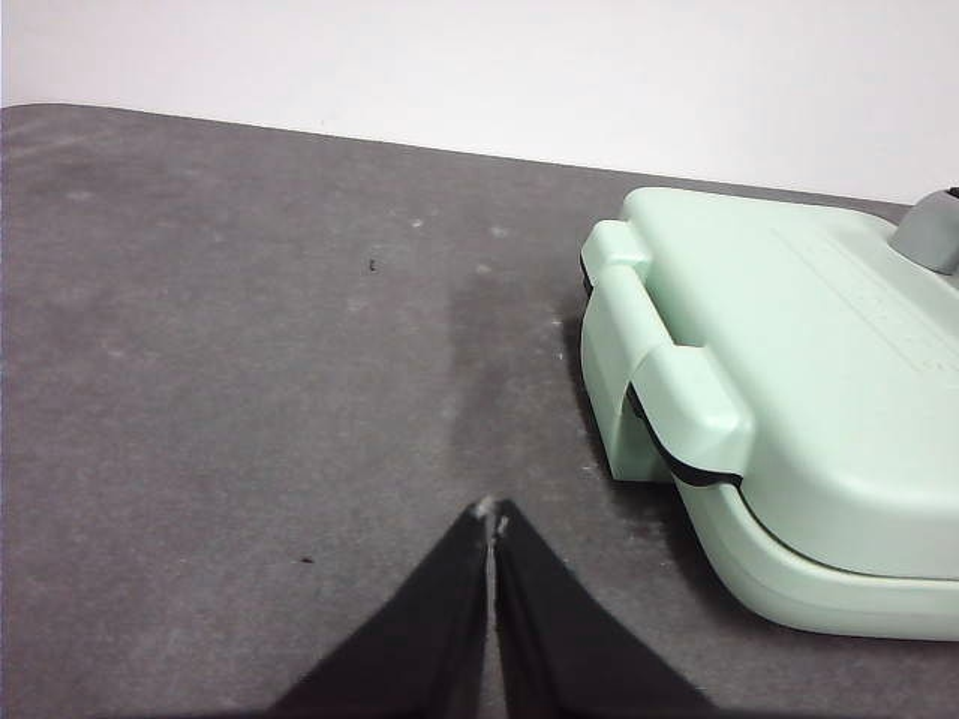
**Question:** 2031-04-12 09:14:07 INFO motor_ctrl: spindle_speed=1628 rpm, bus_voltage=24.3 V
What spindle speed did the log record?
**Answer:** The log recorded a spindle speed of 1628 rpm.

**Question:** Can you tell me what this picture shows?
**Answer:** A gripper points out over a dark, speckled surface with a rounded, smooth-sided object resting on the right and a plain pale background behind.

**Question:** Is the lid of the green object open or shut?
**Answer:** It looks shut.

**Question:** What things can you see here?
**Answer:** A pale mint-green lidded object with a grey knob-like part, a dark tabletop, a pale wall and the tips of a gripper.

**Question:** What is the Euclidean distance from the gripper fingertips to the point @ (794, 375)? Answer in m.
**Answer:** around 0.155 metres

